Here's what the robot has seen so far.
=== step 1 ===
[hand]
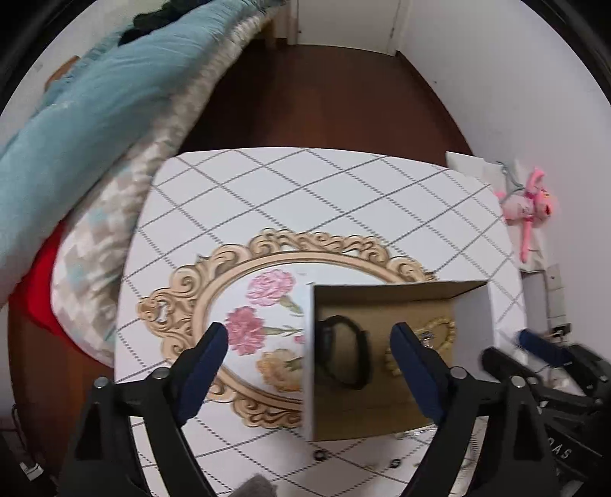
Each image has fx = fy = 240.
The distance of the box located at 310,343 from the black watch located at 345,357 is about 8.0 centimetres.
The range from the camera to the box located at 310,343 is 15.3 centimetres.
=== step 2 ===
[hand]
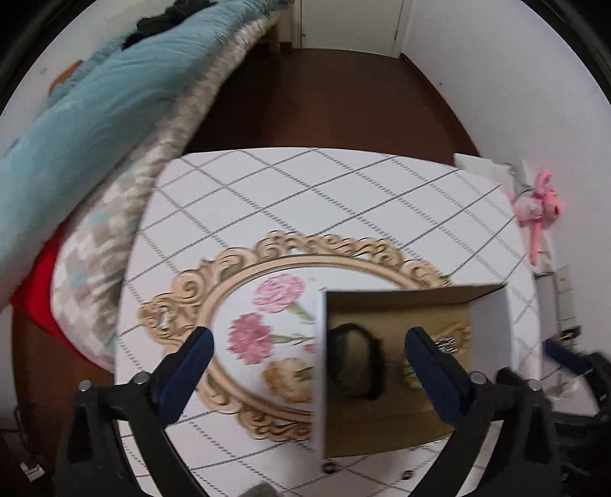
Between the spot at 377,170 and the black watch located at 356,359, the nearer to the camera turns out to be the black watch located at 356,359.
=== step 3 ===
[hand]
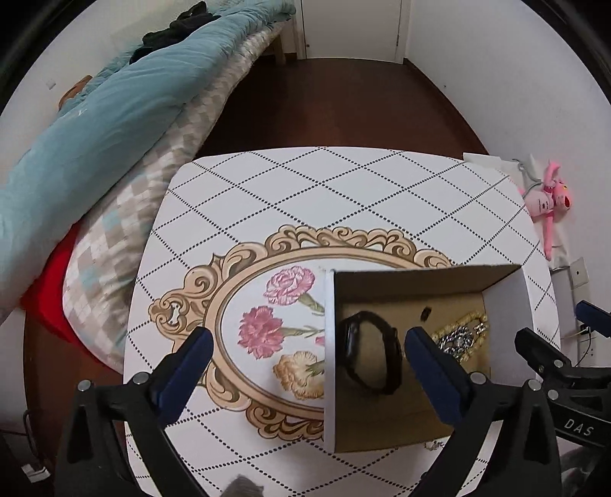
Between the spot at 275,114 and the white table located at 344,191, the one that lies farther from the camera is the spot at 275,114.
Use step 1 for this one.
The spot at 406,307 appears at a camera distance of 23.3 centimetres.
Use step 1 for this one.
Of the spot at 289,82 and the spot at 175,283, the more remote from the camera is the spot at 289,82.
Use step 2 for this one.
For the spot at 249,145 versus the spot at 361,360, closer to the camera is the spot at 361,360.
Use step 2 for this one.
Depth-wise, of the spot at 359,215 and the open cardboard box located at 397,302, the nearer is the open cardboard box located at 397,302.
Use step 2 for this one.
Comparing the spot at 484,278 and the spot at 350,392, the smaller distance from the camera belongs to the spot at 350,392.
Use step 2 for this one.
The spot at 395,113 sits 102.3 centimetres from the camera.
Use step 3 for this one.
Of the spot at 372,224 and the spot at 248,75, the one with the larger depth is the spot at 248,75.
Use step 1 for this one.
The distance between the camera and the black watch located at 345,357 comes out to 21.4 centimetres.
